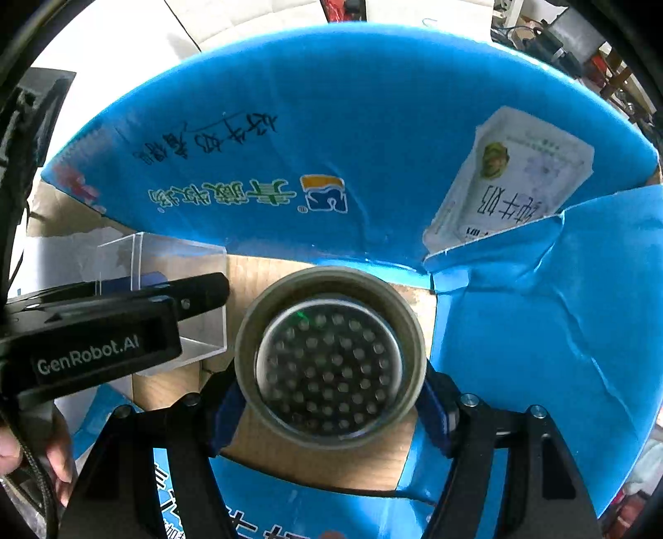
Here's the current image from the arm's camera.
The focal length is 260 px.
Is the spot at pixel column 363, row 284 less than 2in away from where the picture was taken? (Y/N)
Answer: N.
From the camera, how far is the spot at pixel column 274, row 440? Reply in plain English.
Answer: From the viewpoint of this photo, the spot at pixel column 274, row 440 is 5.7in away.
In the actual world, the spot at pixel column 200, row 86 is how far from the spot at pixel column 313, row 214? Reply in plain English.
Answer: The direct distance between the spot at pixel column 200, row 86 and the spot at pixel column 313, row 214 works out to 2.6in.
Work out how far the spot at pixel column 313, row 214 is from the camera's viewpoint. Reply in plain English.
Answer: The range from the camera to the spot at pixel column 313, row 214 is 4.0in.
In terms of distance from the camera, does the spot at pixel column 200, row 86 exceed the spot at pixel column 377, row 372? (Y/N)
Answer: N.
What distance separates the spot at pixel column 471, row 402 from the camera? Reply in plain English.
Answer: The spot at pixel column 471, row 402 appears at a camera distance of 2.8in.
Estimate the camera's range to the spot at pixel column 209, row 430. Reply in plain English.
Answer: From where the picture was taken, the spot at pixel column 209, row 430 is about 2.4in away.
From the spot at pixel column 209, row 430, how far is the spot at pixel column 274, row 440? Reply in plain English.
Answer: The actual distance between the spot at pixel column 209, row 430 and the spot at pixel column 274, row 440 is close to 4.1in.
